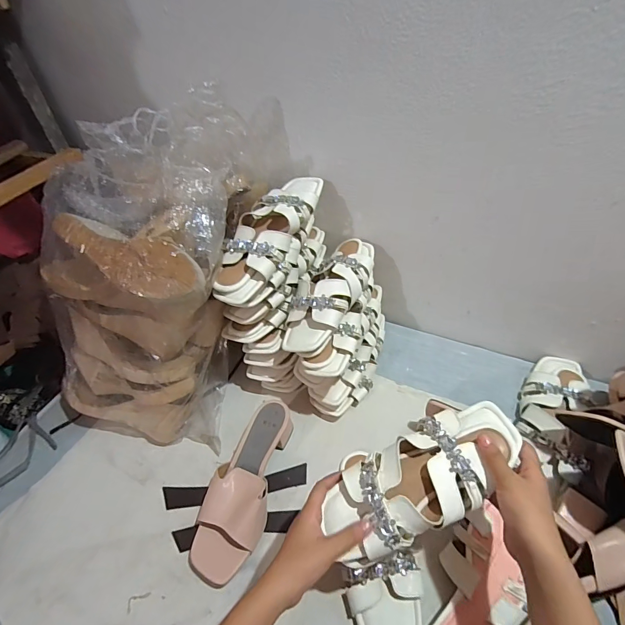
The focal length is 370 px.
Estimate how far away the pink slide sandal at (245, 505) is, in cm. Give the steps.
Edge pixels: (269, 401), (216, 587)
Real span ≈ 28.4 cm
Apparent span = √((269 - 216)² + (587 - 401)²) = 193 px
Distance from the camera = focal length · real span / apparent span = 370 · 28.4 / 193 = 54.4 cm
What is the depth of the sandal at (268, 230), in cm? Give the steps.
Edge pixels: (297, 178), (235, 306)
Real span ≈ 21.9 cm
Apparent span = √((297 - 235)² + (306 - 178)²) = 142 px
Distance from the camera = focal length · real span / apparent span = 370 · 21.9 / 142 = 57.1 cm
